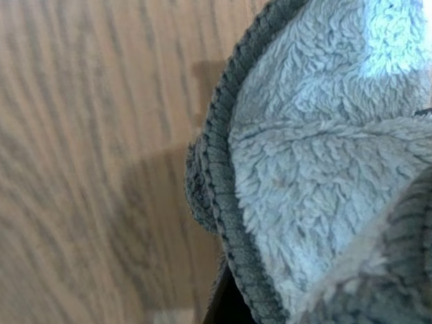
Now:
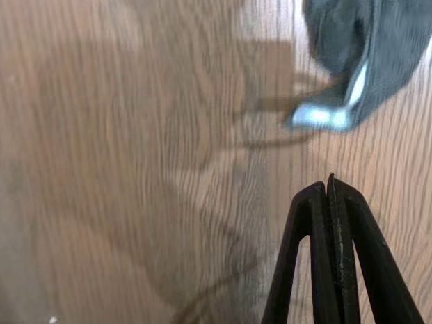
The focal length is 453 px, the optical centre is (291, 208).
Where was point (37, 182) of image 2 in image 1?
out of view
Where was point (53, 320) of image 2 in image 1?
out of view
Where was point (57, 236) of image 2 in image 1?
out of view
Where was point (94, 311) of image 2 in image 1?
out of view
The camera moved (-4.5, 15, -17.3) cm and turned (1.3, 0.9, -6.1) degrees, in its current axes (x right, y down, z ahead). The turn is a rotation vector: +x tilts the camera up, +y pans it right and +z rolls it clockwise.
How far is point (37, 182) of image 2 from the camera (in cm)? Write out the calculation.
In image 1: out of view, so can't triangulate
Estimated depth ≈ 42.7 cm
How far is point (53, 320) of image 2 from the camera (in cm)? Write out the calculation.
In image 1: out of view, so can't triangulate
Estimated depth ≈ 49.7 cm
